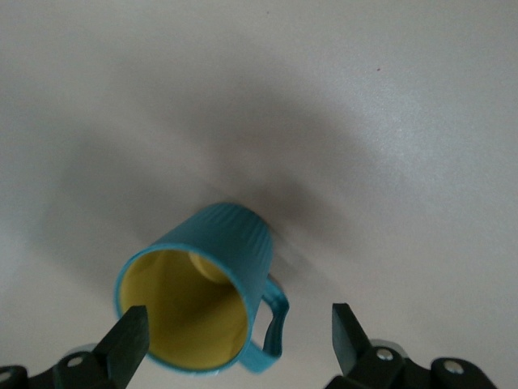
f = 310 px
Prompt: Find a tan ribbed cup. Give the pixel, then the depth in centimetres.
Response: not visible

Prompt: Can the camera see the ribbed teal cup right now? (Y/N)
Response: Y

